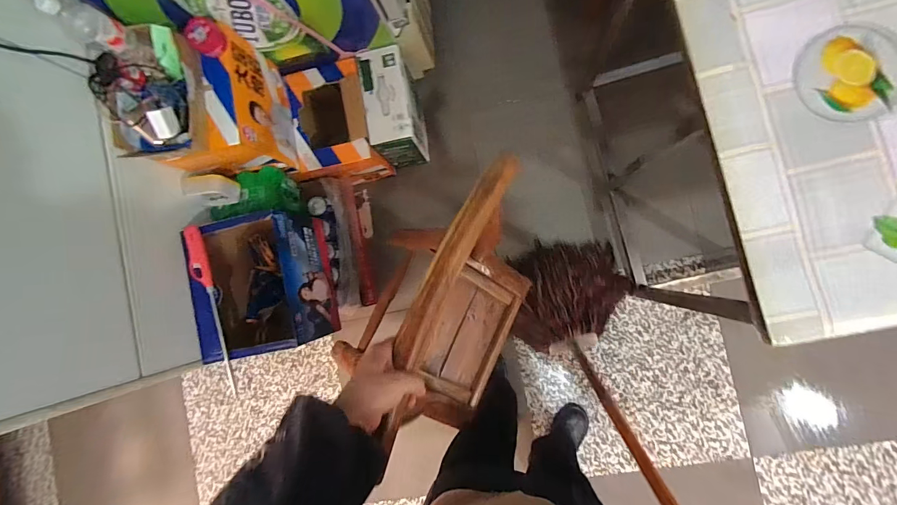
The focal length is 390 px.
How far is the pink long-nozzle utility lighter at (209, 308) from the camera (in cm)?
87.5
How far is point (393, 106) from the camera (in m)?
1.108
